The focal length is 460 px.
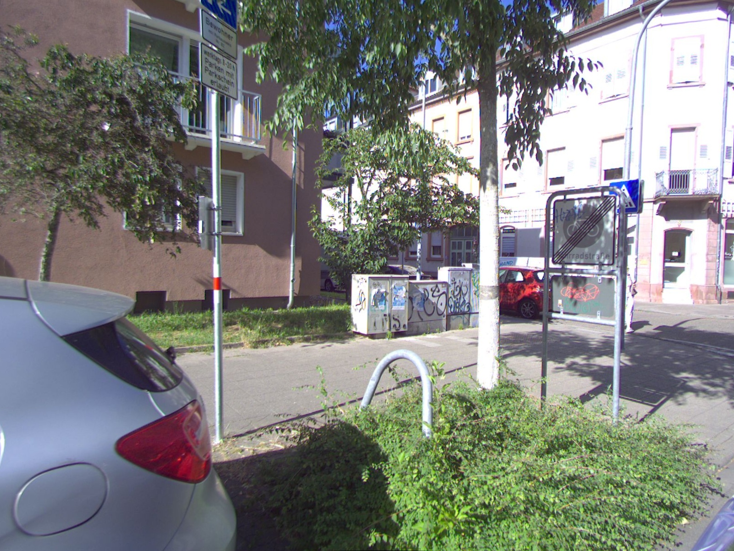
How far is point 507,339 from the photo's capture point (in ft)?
28.1

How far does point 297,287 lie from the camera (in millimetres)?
11508

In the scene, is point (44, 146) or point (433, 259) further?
point (433, 259)

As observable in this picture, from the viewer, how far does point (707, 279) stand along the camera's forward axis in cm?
1822

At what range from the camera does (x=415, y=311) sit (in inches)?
353

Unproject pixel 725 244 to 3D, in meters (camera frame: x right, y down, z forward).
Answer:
(14.83, -1.21, 18.35)

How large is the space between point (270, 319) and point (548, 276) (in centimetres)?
606

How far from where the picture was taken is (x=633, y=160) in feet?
63.6

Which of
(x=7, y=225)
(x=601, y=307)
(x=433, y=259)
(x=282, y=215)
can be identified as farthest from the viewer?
(x=433, y=259)

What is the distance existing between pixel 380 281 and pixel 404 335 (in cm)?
113

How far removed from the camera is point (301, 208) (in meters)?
11.5

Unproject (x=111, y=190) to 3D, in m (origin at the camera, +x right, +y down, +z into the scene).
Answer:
(-3.68, -1.18, 6.67)

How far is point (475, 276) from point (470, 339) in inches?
75.8

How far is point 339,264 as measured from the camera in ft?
32.9

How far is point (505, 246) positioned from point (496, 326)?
275 inches

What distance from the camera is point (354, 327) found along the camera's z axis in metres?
8.47

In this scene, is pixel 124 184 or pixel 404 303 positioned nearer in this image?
pixel 124 184

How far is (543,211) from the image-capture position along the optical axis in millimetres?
22892

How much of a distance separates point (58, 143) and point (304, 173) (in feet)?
20.3

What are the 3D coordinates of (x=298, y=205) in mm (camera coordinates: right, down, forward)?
(-1692, -1671, 11414)

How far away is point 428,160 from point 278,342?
436cm

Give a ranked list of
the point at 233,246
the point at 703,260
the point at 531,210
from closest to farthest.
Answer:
the point at 233,246 → the point at 703,260 → the point at 531,210
